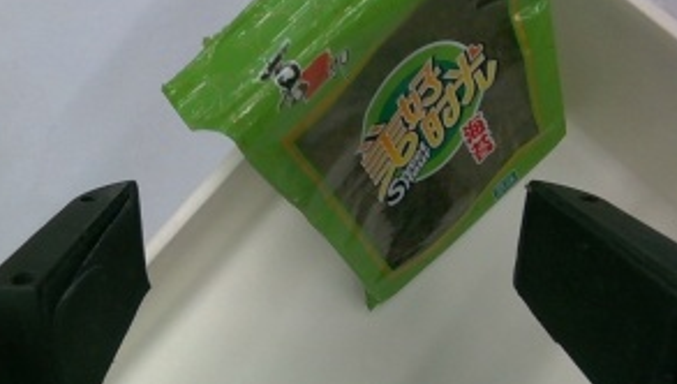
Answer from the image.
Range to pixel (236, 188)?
178 mm
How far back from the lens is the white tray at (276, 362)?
233 mm
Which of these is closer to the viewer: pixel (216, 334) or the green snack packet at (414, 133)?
The green snack packet at (414, 133)
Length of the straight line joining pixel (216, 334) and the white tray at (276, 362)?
31 mm
